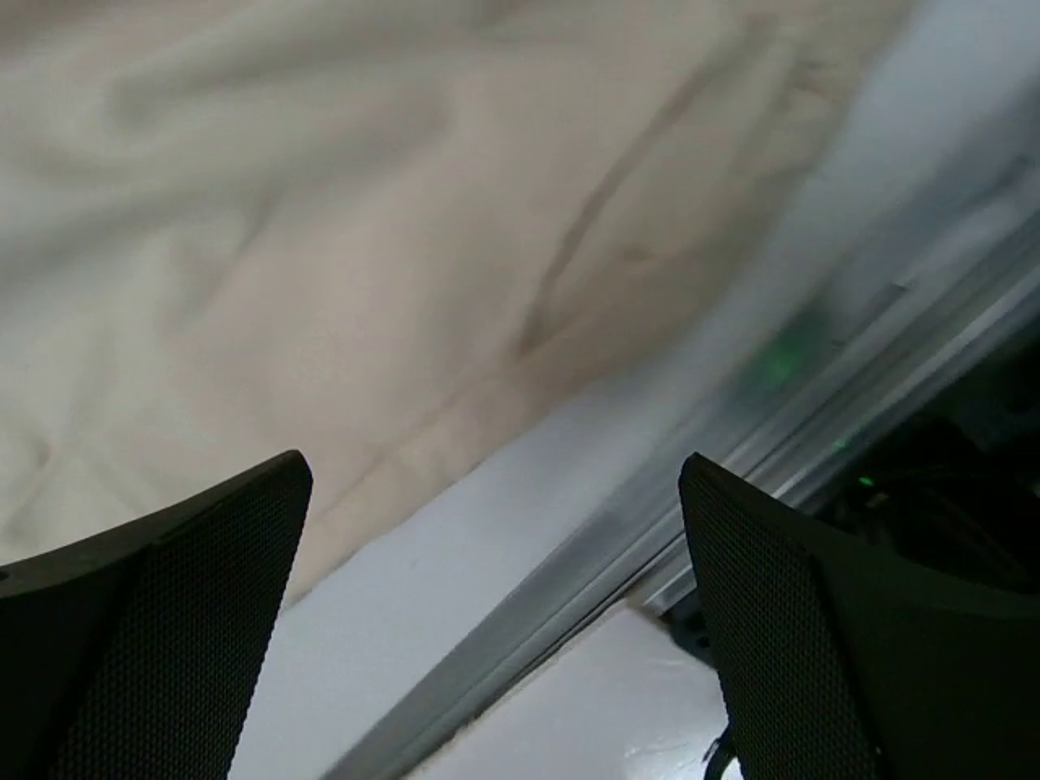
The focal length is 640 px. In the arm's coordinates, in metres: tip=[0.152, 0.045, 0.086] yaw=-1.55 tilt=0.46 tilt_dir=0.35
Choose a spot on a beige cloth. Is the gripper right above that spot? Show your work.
Beige cloth: pixel (348, 231)
Going straight down, the gripper lands at: (538, 350)
Error right in the picture ≈ -0.063 m
Error up in the picture ≈ 0.039 m
Picture right, in the arm's axes = (cos(yaw), sin(yaw)) = (cos(-1.55), sin(-1.55)) = (0.021, -1.000)
Picture up, in the arm's axes = (-sin(yaw), cos(yaw)) = (1.000, 0.021)
Move = error right × picture right + error up × picture up = -0.063 × (0.021, -1.000) + 0.039 × (1.000, 0.021) = (0.038, 0.064) m
New position = tip + move = (0.152, 0.045) + (0.038, 0.064) = (0.190, 0.109) m
Distance to move = √(0.038² + 0.064²) = 0.074 m
Lined up (within 0.02 m)? 0.074 ≥ 0.02, so no
